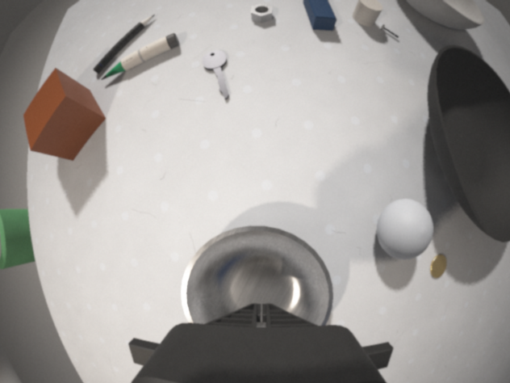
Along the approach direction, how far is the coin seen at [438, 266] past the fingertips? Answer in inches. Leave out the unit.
1.2
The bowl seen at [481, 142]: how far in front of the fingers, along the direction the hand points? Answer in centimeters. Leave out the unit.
2.8
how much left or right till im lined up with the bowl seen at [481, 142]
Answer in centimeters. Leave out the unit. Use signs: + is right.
+24.1
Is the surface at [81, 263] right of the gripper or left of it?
left
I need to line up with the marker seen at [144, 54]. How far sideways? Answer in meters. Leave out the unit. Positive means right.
-0.106
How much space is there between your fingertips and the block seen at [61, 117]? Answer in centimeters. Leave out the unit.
20.9
